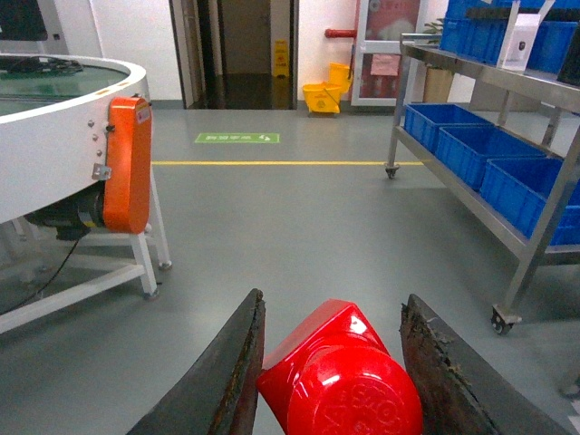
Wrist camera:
1. So how far is the surface at <536, 202> from the surface at <26, 258>?
A: 4.19 meters B: 8.73 meters C: 18.15 meters D: 2.02 meters
D
2. So how far is the surface at <451, 179> from the surface at <529, 239>?
A: 0.39 meters B: 0.60 meters
B
3. So how far is the surface at <149, 169> from the surface at <358, 347>?
A: 2.83 meters B: 1.33 meters
B
